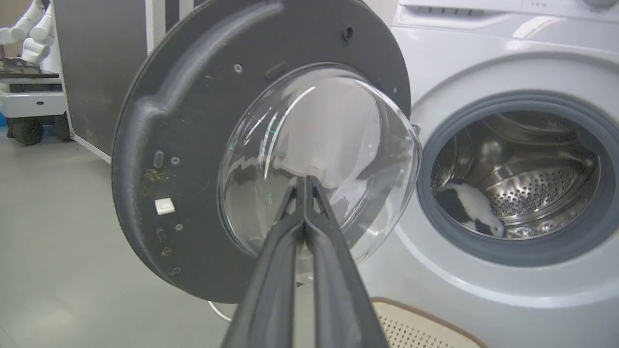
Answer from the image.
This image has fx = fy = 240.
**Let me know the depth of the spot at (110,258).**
72.0 centimeters

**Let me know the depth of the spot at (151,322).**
56.3 centimeters

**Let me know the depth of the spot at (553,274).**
41.9 centimeters

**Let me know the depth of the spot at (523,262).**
44.3 centimeters

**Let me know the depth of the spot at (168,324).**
56.9 centimeters

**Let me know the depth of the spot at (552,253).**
41.4 centimeters

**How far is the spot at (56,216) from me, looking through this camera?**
85.3 centimeters

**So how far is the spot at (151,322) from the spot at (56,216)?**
68.1 centimeters

